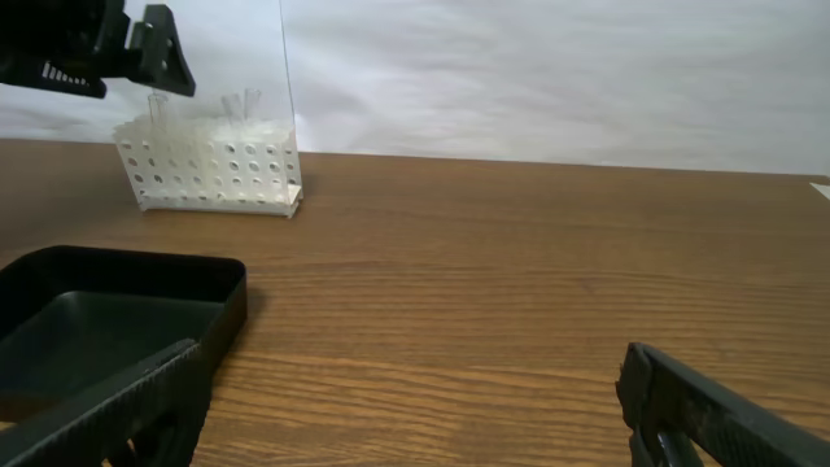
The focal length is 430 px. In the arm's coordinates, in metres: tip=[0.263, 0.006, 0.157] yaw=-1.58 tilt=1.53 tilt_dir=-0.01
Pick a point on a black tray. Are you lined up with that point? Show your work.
Black tray: pixel (101, 305)
Where the gripper would land if lowered straight down: below the picture
Error right in the picture ≈ -0.259 m
Error up in the picture ≈ 0.195 m
Picture right, in the arm's axes = (cos(yaw), sin(yaw)) = (cos(-1.58), sin(-1.58)) = (-0.009, -1.000)
Picture up, in the arm's axes = (-sin(yaw), cos(yaw)) = (1.000, -0.009)
Move = error right × picture right + error up × picture up = -0.259 × (-0.009, -1.000) + 0.195 × (1.000, -0.009) = (0.197, 0.257) m
New position = tip + move = (0.263, 0.006) + (0.197, 0.257) = (0.460, 0.263) m
Distance to move = √(0.197² + 0.257²) = 0.324 m
Lined up (within 0.02 m)? 0.324 ≥ 0.02, so no
